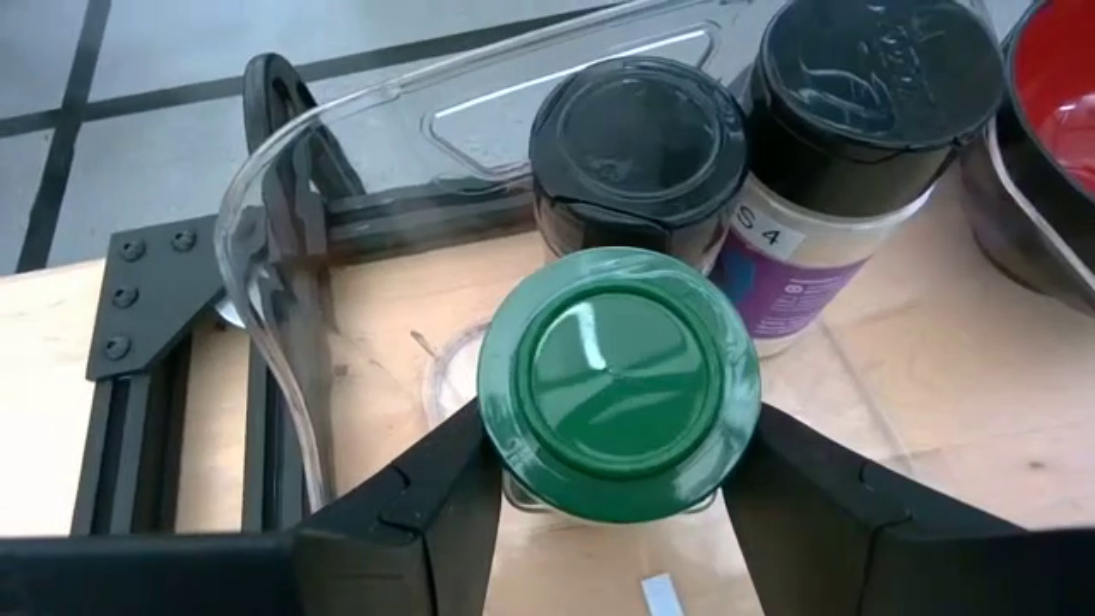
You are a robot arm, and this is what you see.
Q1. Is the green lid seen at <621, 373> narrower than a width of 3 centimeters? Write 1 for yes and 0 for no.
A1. 0

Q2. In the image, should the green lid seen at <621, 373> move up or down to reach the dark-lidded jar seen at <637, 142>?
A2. up

